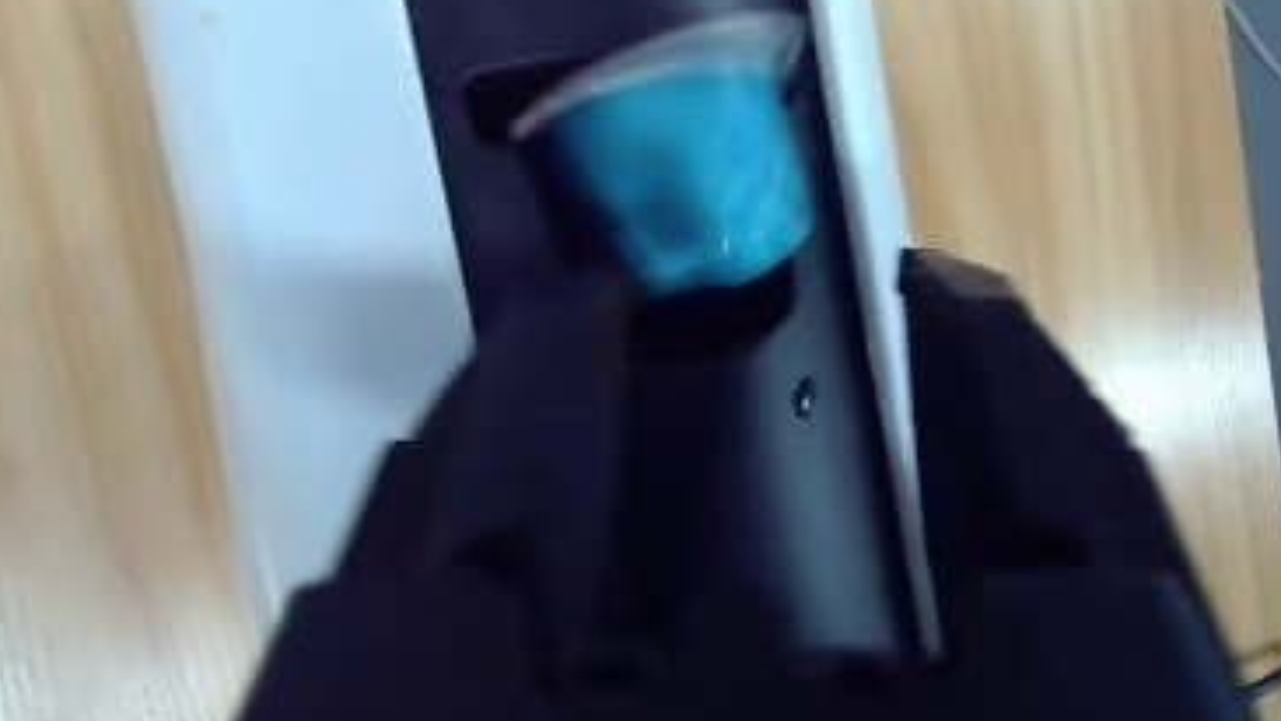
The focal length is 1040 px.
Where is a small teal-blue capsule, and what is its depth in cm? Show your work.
Location: (687, 166)
Edge pixels: (639, 47), (755, 278)
Size in pixels = sqrt((755 - 639)^2 + (278 - 47)^2) = 258 px
True size ≈ 3.0 cm
Distance from the camera = focal length * true size / size in pixels = 1040 * 3.0 / 258 = 12.1 cm
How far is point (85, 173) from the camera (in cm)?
28.0
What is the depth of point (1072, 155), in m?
0.421
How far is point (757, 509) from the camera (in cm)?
11.4
